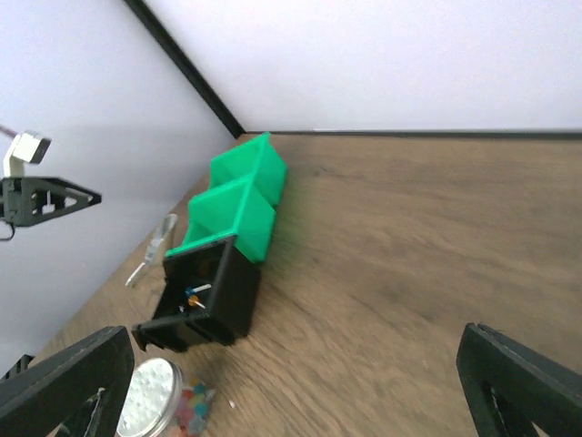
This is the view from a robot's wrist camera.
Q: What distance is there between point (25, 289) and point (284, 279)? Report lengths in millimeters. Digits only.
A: 631
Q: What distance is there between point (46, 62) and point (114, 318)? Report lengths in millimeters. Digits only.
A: 529
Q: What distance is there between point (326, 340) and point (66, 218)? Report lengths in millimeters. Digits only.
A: 680
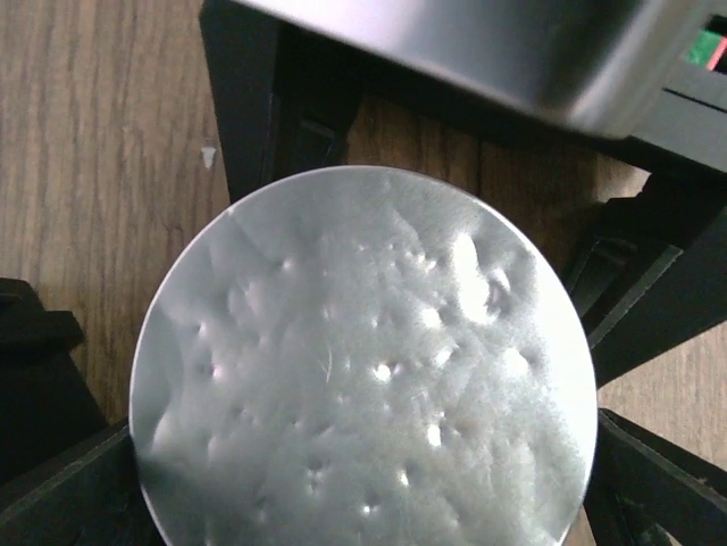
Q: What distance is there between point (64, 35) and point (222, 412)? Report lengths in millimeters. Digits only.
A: 166
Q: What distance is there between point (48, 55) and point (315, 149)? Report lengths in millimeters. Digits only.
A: 121
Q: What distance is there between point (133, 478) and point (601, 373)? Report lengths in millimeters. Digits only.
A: 99
